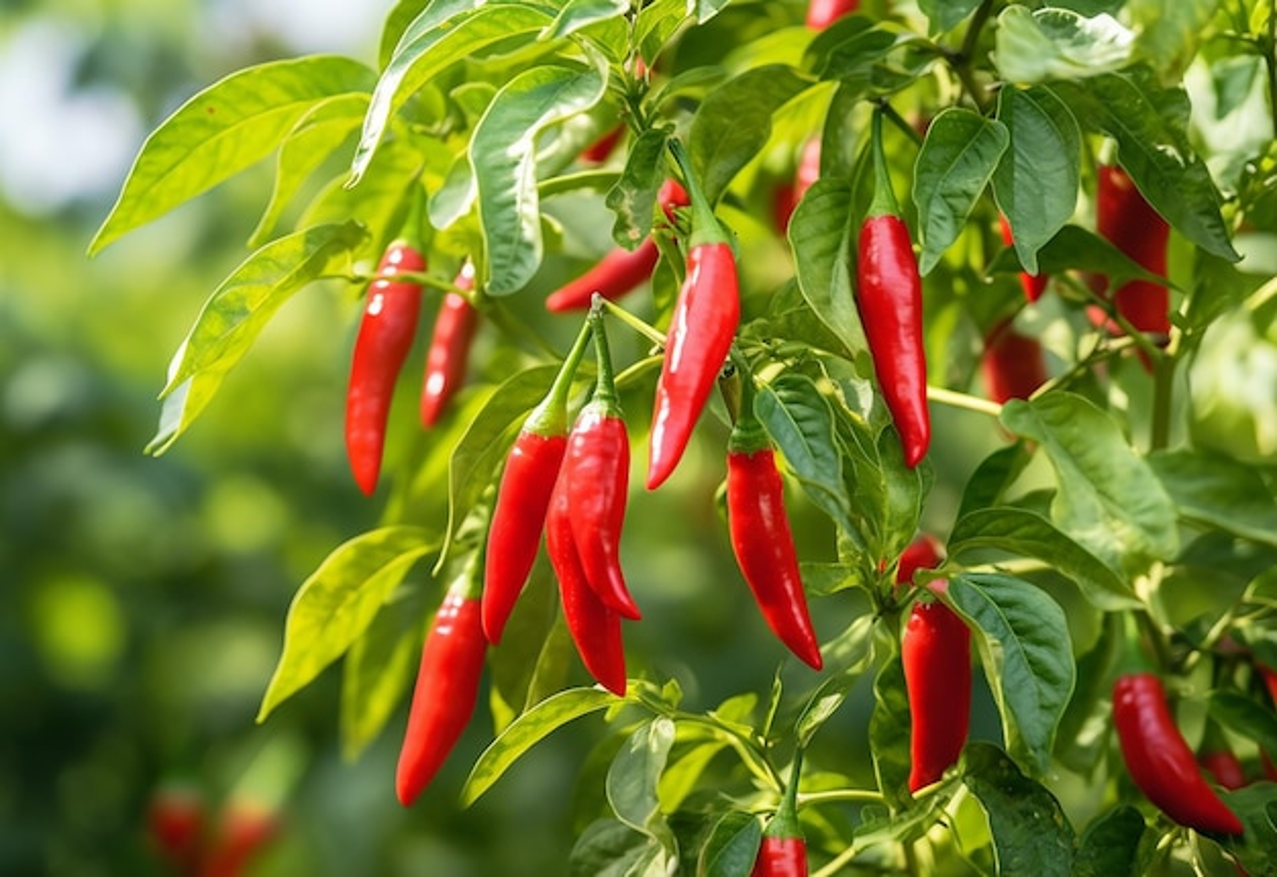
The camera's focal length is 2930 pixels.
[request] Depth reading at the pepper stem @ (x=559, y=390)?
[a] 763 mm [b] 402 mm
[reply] a
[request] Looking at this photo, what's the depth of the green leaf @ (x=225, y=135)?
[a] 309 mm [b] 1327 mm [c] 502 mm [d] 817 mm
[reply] d
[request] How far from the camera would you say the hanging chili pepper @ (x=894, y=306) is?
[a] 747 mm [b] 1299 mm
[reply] a
